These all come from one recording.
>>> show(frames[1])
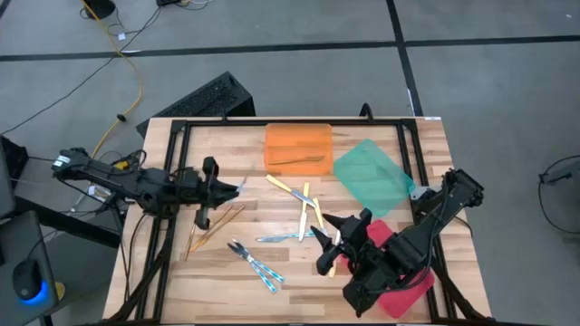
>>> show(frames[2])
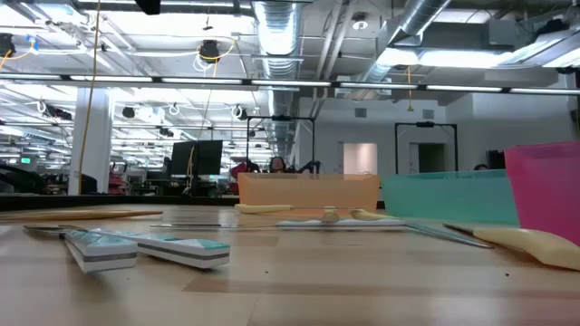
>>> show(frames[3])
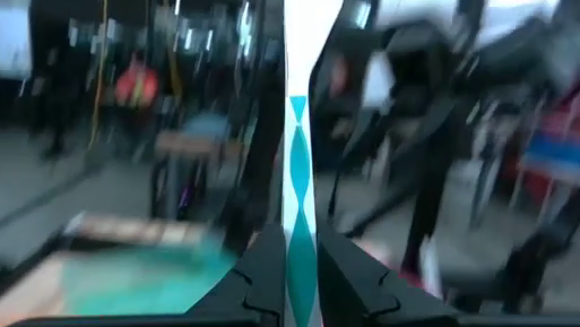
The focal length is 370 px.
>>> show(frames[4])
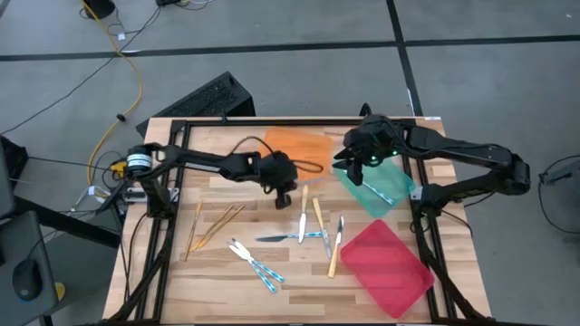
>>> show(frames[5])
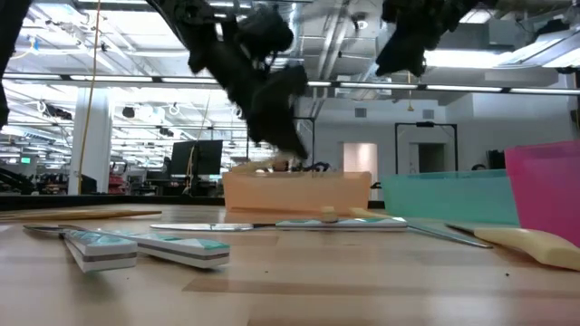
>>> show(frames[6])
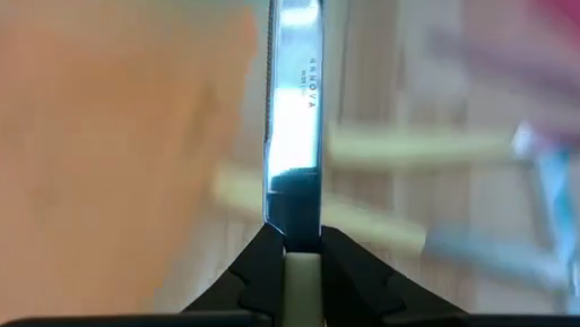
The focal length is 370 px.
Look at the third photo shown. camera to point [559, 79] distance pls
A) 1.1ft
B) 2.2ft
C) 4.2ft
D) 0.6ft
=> A)
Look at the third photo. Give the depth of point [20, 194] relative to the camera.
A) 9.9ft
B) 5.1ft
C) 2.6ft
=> A)
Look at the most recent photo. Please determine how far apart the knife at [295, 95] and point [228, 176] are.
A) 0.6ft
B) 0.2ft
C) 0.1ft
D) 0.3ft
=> D)
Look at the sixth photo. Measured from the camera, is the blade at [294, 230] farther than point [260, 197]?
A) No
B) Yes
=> A)
